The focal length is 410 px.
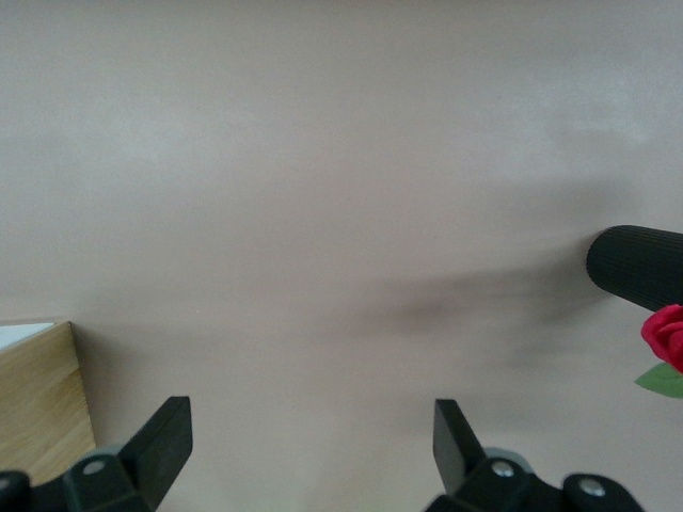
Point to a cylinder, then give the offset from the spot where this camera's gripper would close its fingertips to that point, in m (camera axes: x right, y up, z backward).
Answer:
[641, 267], offset (0.346, 0.049, -0.296)

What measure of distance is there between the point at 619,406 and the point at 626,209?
292 mm

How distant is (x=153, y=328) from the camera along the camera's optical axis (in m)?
0.602

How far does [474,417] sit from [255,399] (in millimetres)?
329

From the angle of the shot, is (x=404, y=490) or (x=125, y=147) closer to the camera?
(x=125, y=147)

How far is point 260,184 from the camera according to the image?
559 mm

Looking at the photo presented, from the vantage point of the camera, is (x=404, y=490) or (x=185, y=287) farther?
(x=404, y=490)

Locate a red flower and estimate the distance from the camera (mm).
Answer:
(667,333), 229 mm

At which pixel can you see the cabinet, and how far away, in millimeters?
[37, 411], 539 millimeters

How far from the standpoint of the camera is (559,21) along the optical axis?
51.2 cm

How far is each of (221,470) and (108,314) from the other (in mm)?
298

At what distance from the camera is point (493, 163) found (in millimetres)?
547

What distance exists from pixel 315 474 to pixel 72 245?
0.496 m

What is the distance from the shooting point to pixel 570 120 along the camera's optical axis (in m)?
0.534

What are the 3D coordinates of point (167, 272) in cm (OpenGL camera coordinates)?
(-25.2, -2.1, -58.6)

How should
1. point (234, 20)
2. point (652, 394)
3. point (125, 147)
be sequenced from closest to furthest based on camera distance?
1. point (234, 20)
2. point (125, 147)
3. point (652, 394)

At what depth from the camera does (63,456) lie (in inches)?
22.69

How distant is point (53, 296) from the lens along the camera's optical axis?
59.7 centimetres

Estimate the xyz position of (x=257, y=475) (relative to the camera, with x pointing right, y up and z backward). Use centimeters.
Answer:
(-13.6, -34.1, -64.3)

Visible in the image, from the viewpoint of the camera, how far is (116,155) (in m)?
0.557
